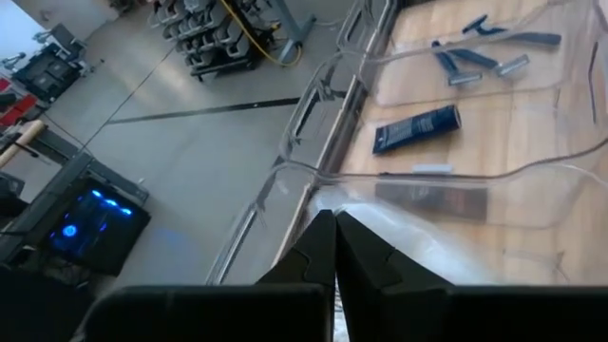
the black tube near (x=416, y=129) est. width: 3.1 cm
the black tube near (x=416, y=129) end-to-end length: 10.4 cm
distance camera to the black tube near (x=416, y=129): 35.2 cm
